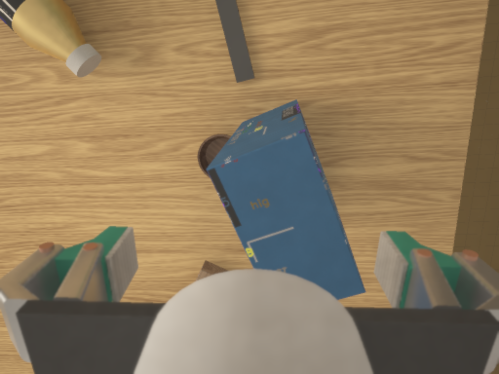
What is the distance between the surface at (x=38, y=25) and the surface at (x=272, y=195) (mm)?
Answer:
262
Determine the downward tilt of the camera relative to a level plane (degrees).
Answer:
69
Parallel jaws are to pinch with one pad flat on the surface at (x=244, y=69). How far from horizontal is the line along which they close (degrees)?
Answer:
90
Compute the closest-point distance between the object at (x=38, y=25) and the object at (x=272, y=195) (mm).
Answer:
148
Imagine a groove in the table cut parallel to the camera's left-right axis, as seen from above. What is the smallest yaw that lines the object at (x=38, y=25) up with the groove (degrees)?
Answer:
46
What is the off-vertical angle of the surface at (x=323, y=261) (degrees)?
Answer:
90
